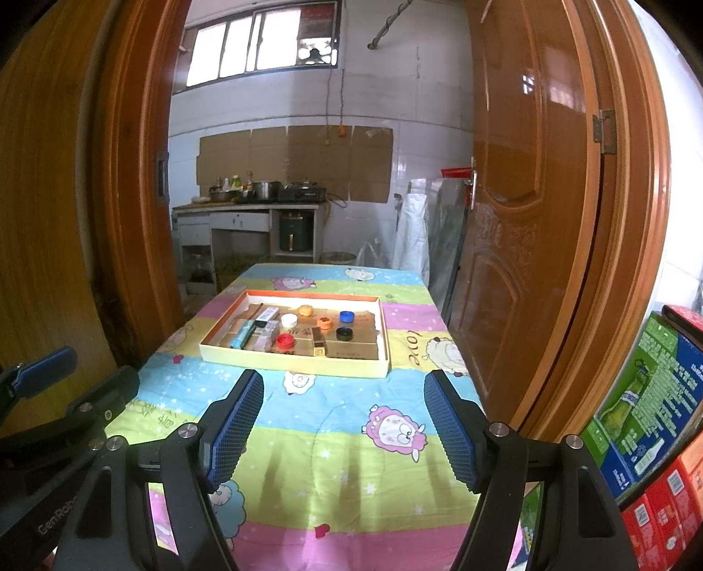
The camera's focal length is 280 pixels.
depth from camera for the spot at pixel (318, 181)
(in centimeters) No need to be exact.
223 centimeters
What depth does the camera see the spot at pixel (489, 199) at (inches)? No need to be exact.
37 inches
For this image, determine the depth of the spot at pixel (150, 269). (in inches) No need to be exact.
16 inches
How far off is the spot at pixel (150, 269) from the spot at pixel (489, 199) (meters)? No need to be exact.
1.08 meters
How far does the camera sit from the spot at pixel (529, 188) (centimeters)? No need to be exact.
63 centimeters
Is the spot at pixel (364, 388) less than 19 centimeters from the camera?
No
